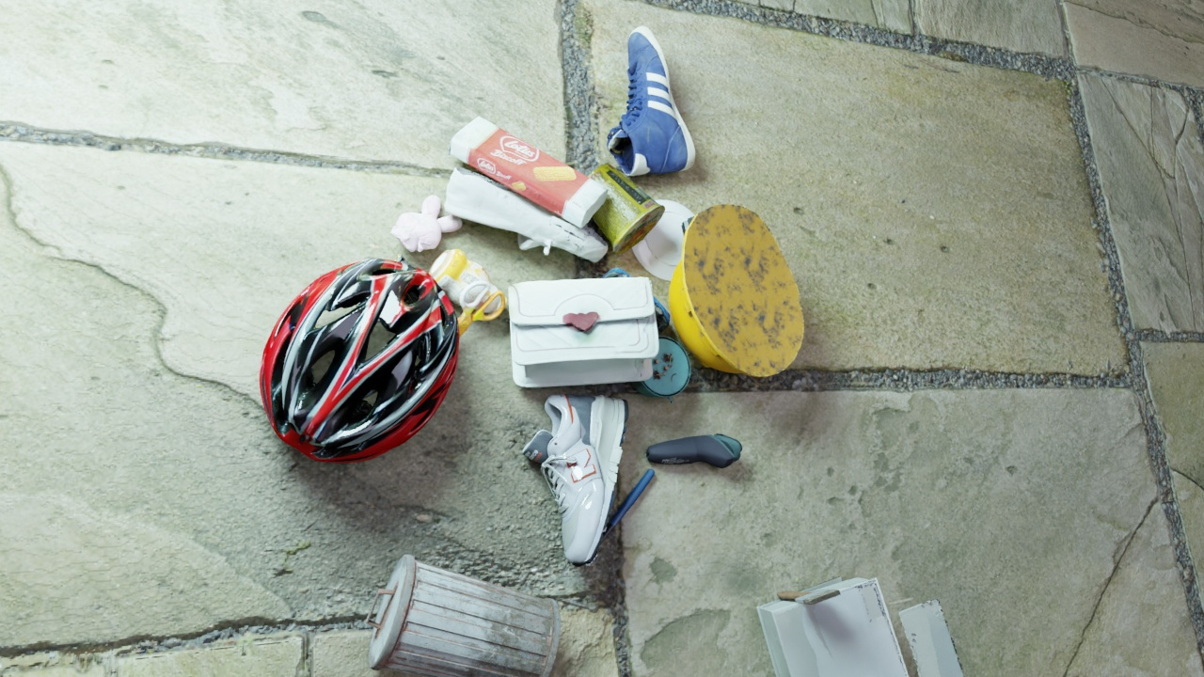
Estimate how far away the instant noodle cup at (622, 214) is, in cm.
127.4
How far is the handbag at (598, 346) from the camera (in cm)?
117.1
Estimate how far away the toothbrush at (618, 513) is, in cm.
119.2
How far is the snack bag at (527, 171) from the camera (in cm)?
121.8
